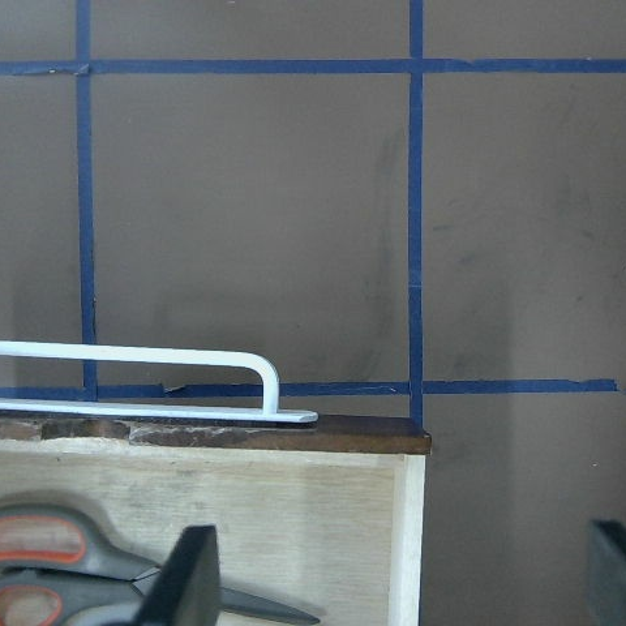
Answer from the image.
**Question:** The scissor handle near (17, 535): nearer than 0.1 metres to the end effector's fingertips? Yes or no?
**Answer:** no

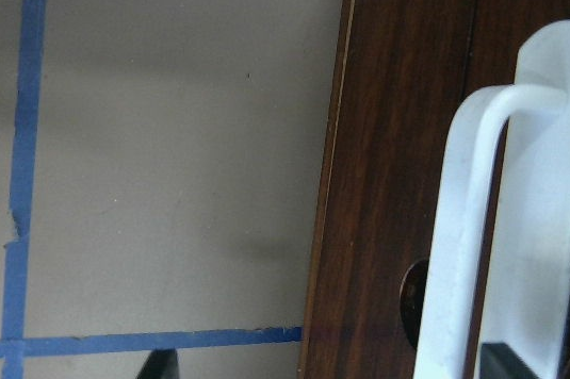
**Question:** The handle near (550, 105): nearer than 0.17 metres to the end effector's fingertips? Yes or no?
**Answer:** yes

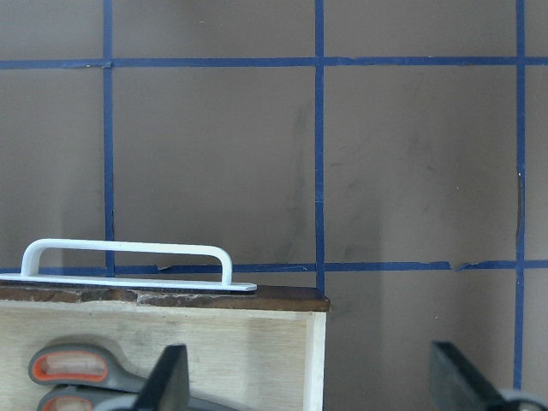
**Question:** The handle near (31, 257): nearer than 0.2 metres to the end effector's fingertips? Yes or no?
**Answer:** no

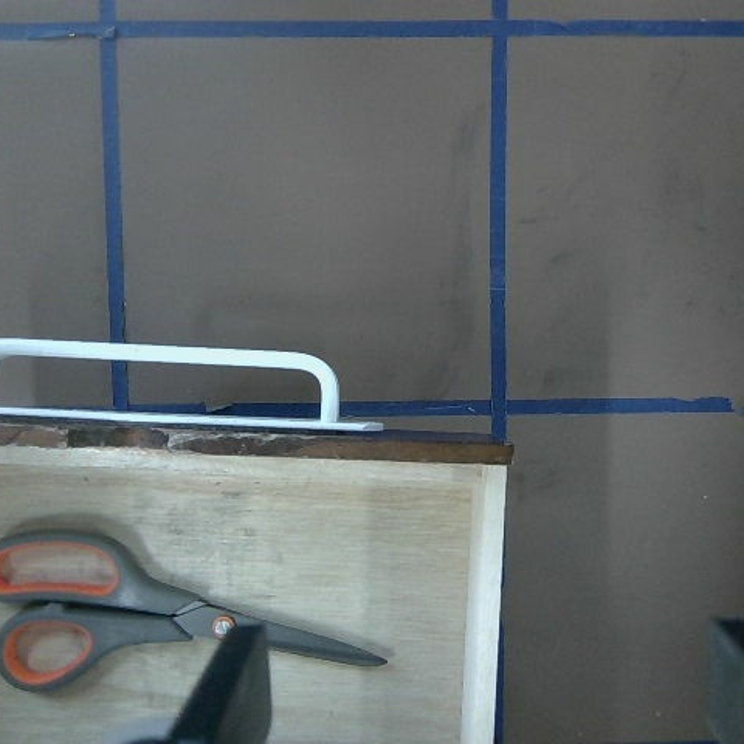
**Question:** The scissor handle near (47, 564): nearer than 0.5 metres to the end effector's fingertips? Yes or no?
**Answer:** yes

